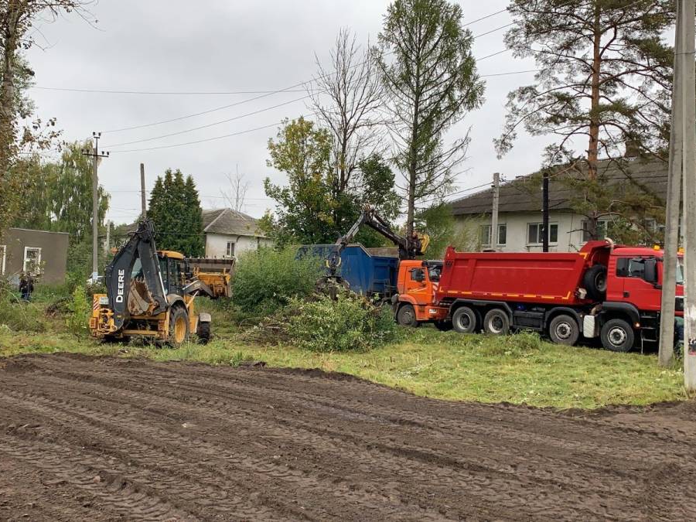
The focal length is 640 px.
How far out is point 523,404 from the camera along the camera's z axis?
9.04 meters

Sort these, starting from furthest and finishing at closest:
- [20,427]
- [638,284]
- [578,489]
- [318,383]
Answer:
[638,284]
[318,383]
[20,427]
[578,489]

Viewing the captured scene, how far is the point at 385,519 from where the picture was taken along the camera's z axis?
4.48 meters

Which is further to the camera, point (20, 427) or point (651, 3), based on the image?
point (651, 3)

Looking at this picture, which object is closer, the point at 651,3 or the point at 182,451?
the point at 182,451

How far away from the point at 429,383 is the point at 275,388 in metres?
2.74

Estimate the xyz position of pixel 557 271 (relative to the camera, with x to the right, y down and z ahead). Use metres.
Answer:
(5.36, 0.28, 16.53)

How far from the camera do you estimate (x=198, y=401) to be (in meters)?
8.26

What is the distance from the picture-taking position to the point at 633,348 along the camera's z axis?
52.1 feet

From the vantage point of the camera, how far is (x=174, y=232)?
48.3 metres

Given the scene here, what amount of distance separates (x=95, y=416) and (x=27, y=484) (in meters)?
2.38

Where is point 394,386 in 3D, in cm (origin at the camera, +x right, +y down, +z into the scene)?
(73, 200, 1022)

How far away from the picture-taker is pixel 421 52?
26.1 meters

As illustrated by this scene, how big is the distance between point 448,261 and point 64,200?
53.8 metres

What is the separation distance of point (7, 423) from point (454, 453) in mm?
4720

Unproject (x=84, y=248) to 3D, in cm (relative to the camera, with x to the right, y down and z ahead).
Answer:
(-2212, -104, 5262)

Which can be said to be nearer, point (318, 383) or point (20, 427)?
point (20, 427)

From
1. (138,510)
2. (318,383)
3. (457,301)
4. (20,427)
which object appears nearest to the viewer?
(138,510)

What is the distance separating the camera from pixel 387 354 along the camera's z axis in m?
14.3

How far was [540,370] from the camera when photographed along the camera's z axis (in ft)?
38.9

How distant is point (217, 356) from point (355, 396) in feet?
14.1

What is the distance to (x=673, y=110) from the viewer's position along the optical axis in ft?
36.7

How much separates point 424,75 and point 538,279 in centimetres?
1234
